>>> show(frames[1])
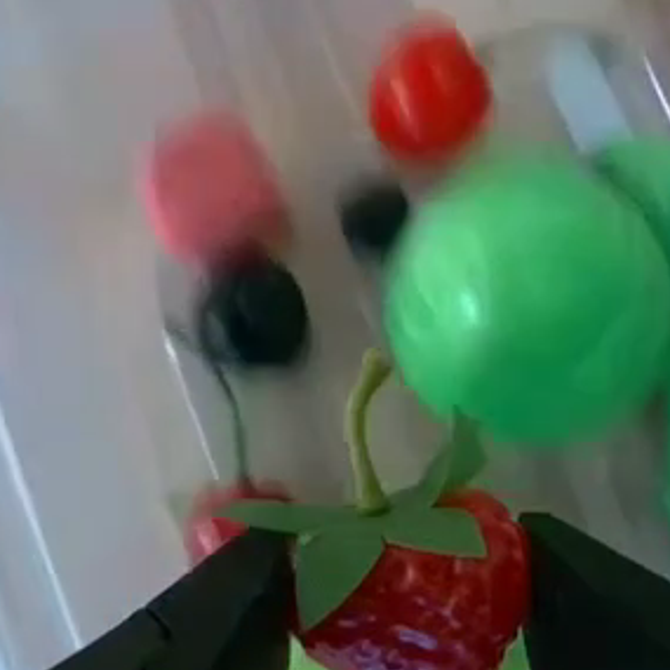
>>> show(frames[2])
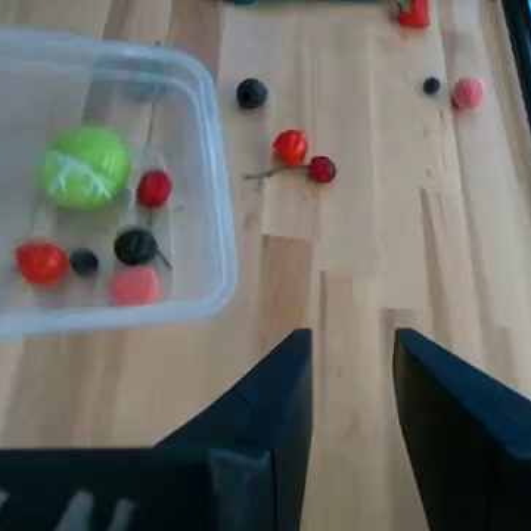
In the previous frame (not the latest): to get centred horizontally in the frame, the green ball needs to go left.
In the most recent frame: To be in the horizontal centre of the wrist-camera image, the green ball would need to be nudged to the right.
